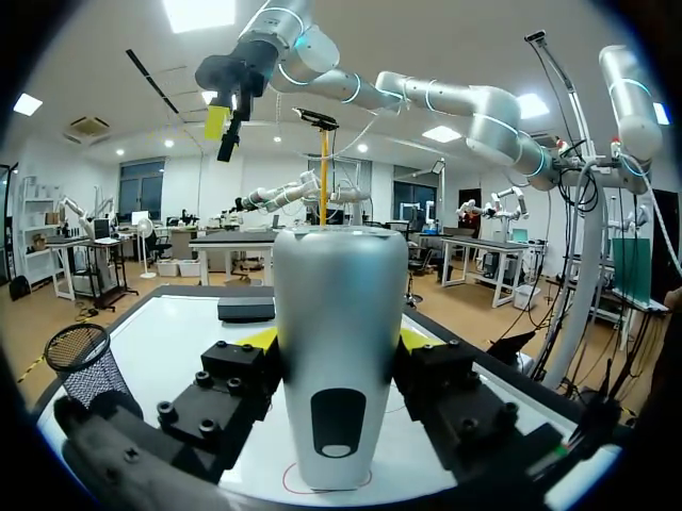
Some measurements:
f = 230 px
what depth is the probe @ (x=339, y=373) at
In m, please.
Close to 0.08 m.
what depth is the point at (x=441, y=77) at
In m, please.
Close to 1.77 m.
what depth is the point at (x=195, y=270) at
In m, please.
Close to 3.07 m.
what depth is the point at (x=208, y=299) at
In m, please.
Close to 0.46 m.
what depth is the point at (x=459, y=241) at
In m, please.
Close to 2.94 m.
